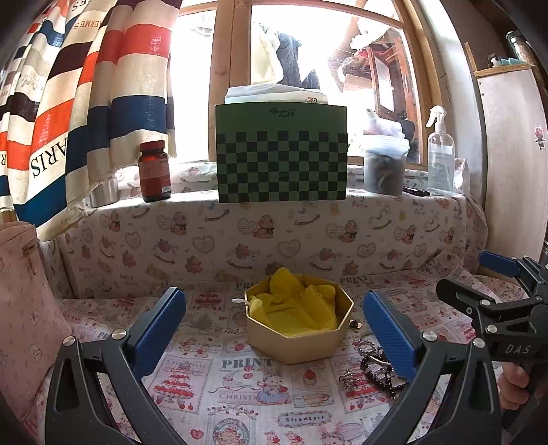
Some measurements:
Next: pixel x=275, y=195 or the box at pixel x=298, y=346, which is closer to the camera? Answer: The box at pixel x=298, y=346 is closest.
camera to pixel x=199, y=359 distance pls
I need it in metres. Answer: Roughly 0.184m from the viewpoint.
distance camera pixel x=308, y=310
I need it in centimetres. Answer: It's 24.3cm away.
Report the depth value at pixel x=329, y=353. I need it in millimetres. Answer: Depth: 183mm.
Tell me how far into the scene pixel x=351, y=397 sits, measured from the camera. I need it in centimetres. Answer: 13.4cm.
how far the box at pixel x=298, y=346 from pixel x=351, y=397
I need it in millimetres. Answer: Approximately 75mm.
